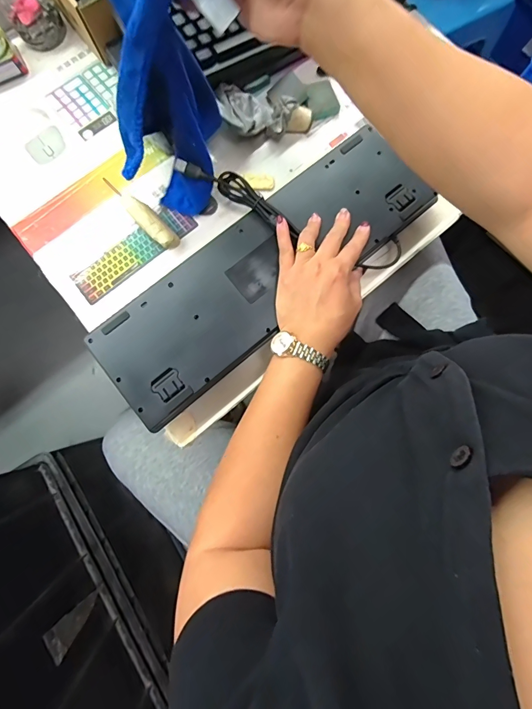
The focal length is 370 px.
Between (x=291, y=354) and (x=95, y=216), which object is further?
(x=95, y=216)

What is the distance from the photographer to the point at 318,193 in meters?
0.44

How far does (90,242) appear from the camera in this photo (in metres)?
0.46

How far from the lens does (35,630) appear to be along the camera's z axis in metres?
0.60

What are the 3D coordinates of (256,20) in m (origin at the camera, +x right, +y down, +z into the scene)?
(-0.008, -0.256, 0.250)

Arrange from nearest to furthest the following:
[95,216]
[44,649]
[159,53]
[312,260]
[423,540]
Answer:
[423,540] → [159,53] → [312,260] → [95,216] → [44,649]

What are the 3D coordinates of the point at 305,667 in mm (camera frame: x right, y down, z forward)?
(16, 125, 170)

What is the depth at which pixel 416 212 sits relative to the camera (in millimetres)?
426

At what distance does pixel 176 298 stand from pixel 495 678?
37.9cm

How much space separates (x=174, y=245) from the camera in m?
0.45

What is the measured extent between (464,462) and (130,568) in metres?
0.94

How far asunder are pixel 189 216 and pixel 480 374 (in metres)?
0.38

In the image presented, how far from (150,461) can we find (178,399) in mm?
224

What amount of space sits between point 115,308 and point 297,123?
0.33 metres

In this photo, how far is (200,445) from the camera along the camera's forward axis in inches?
23.50

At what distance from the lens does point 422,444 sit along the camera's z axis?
206mm

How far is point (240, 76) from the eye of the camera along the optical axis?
0.49 metres

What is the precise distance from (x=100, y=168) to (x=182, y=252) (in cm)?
16.0

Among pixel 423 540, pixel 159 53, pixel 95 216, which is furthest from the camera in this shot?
pixel 95 216

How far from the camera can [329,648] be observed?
0.545 ft

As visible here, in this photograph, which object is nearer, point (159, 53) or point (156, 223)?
point (159, 53)

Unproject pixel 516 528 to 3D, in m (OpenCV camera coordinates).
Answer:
(0.108, 0.073, 0.169)

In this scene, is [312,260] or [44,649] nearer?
[312,260]
